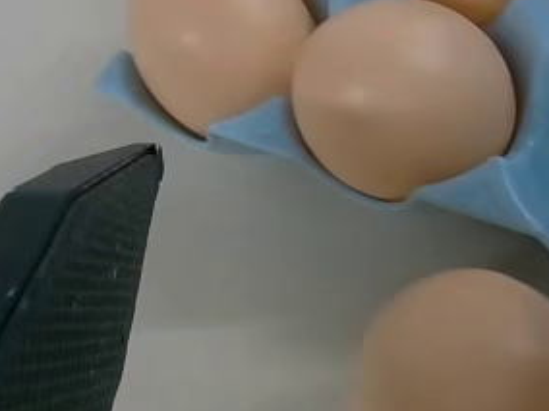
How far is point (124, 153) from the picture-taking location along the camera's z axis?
0.10m

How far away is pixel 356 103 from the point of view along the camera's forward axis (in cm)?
12.9

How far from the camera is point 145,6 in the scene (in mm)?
160

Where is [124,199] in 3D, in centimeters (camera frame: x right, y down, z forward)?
(-1.7, -0.1, 9.2)

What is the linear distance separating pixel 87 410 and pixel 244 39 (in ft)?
0.30

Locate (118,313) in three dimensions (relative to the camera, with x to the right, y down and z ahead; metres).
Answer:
(-0.017, 0.012, 0.091)

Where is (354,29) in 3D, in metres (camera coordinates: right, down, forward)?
(0.014, -0.032, 0.134)

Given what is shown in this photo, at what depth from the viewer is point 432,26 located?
132 mm

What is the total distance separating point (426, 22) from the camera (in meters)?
0.13

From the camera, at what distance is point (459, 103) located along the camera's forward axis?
0.421 ft

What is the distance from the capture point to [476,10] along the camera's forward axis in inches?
5.88

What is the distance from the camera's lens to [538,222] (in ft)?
0.40

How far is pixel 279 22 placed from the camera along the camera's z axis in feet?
0.51
